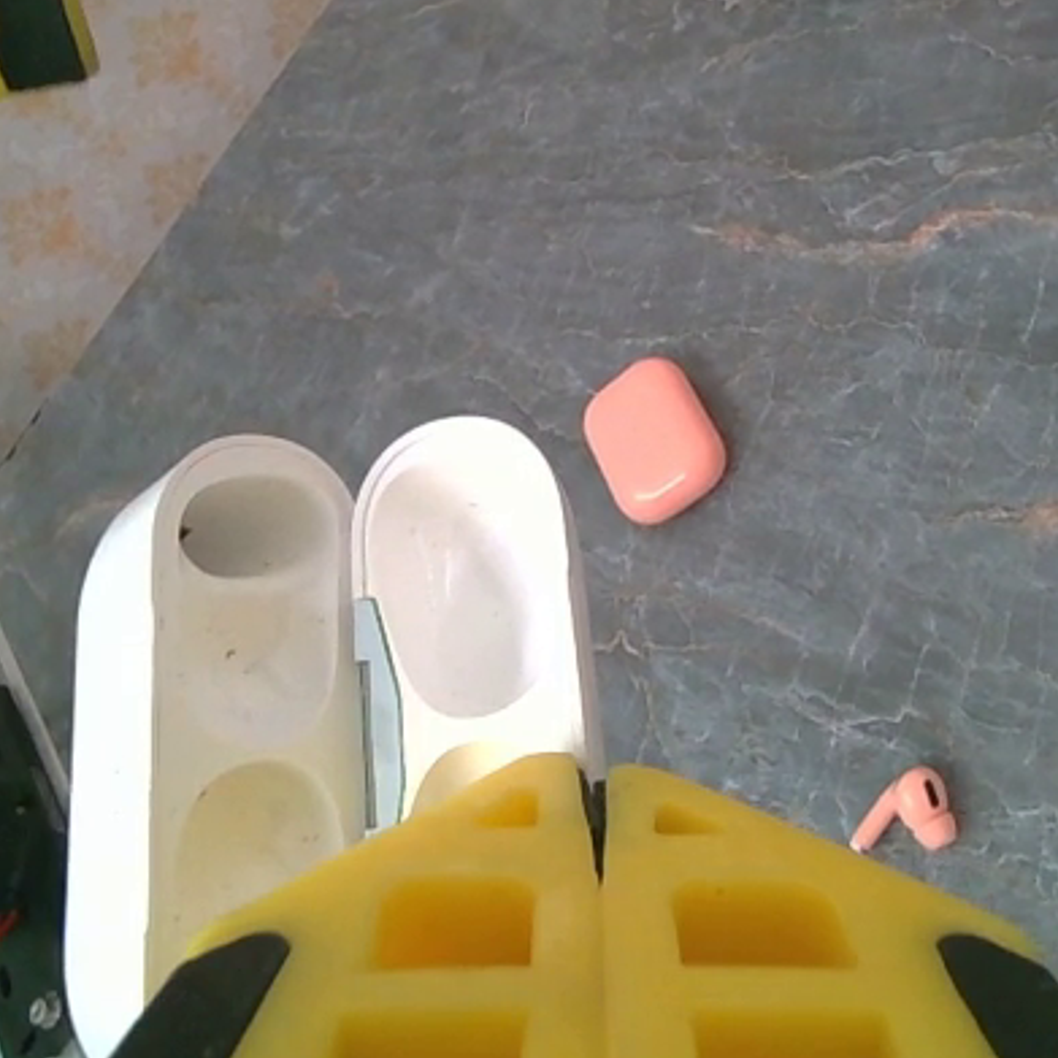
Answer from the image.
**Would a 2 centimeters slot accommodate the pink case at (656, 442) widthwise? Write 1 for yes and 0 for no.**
0

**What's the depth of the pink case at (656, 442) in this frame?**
around 38.0 centimeters

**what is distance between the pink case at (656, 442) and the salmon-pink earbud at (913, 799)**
around 14.6 centimeters

